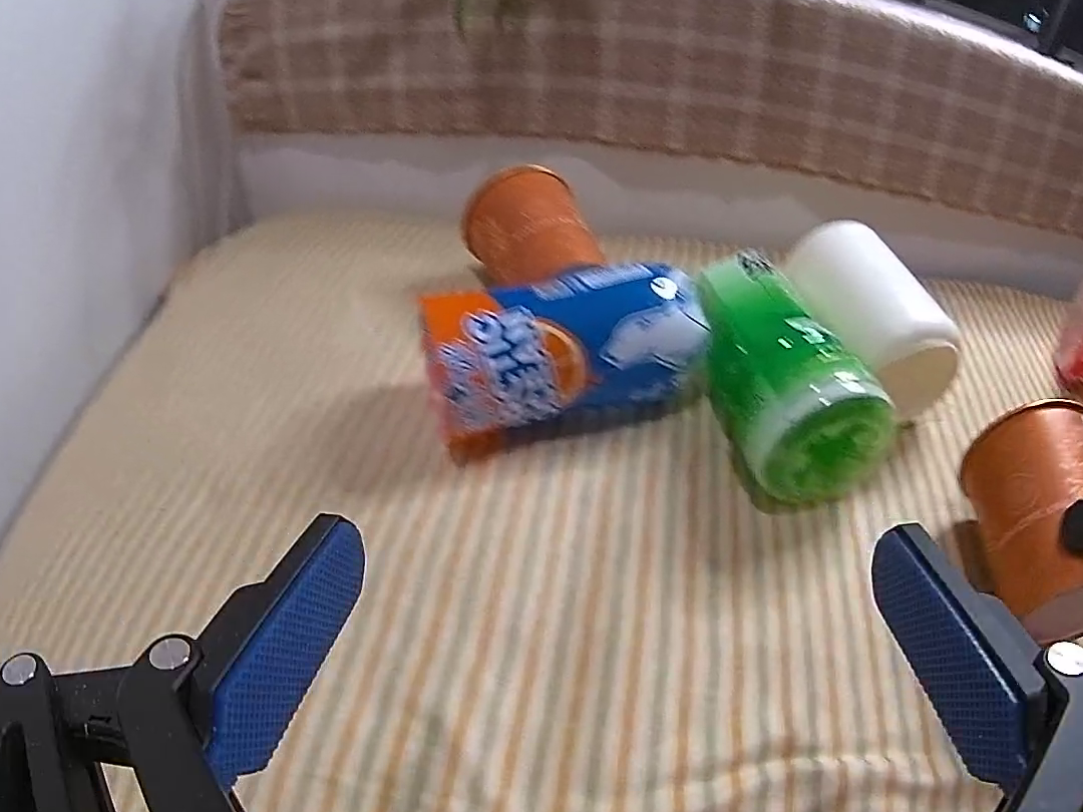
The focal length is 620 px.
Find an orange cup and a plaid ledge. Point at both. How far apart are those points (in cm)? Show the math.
Orange cup: pixel (525, 224), depth ≈ 31.9 cm
Plaid ledge: pixel (711, 78), depth ≈ 37.5 cm
Offset in the image plane ≈ 15.7 cm
Depth offset = 37.5 - 31.9 = 5.6 cm
Straight-line distance = √(offset in the image plane² + depth offset²) = √(15.7² + 5.6²) = 16.7 cm
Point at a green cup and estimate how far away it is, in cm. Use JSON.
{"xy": [791, 384], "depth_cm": 23.2}
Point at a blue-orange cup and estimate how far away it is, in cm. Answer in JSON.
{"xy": [561, 354], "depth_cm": 24.9}
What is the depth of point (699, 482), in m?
0.263
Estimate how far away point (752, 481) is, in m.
0.265
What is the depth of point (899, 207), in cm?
41.8
